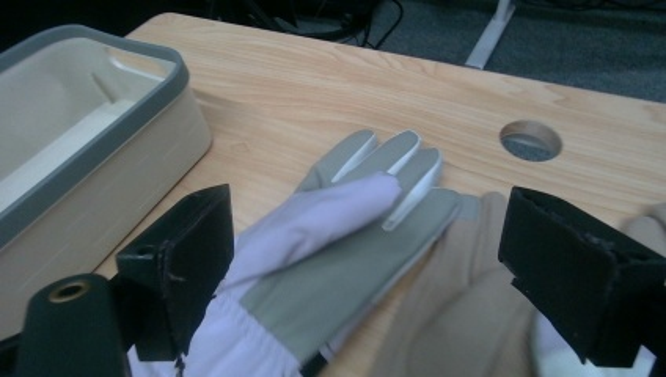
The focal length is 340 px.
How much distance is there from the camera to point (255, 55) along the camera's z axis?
42.6 centimetres

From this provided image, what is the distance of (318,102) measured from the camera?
358mm

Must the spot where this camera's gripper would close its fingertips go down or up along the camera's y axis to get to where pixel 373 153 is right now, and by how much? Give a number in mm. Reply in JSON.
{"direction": "up", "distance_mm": 35}

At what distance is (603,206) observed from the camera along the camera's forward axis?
251 mm

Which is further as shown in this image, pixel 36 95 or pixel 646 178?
pixel 36 95

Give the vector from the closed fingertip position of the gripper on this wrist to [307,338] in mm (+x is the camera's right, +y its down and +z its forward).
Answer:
(-23, 79, 81)

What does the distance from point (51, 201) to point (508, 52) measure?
1506mm

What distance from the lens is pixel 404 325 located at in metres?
0.219

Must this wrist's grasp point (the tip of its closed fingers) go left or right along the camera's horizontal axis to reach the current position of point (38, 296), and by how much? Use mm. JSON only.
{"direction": "left", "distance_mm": 58}

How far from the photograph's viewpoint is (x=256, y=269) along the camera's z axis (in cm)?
21.6

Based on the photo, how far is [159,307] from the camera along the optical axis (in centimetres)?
6.3

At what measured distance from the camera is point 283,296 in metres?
0.211

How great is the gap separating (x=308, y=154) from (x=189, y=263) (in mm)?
250

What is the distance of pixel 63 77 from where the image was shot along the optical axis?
1.170 ft

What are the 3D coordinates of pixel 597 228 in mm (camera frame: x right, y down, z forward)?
(53, 8, 68)

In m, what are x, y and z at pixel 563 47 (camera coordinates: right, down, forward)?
(0.887, -0.539, 1.301)

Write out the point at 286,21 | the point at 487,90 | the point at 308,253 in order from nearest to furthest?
the point at 308,253, the point at 487,90, the point at 286,21

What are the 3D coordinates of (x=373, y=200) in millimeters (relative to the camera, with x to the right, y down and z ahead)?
(25, 7, 210)

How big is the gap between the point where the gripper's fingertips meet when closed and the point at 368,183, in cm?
10.4

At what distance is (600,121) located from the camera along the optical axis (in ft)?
0.984

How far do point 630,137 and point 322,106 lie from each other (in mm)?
273

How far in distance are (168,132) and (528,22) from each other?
1624 millimetres

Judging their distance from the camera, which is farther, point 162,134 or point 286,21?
point 286,21

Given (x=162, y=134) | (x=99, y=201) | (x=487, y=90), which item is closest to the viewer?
(x=99, y=201)

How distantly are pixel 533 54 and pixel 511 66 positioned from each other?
115 mm

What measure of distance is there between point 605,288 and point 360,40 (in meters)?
1.600

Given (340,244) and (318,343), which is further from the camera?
(340,244)
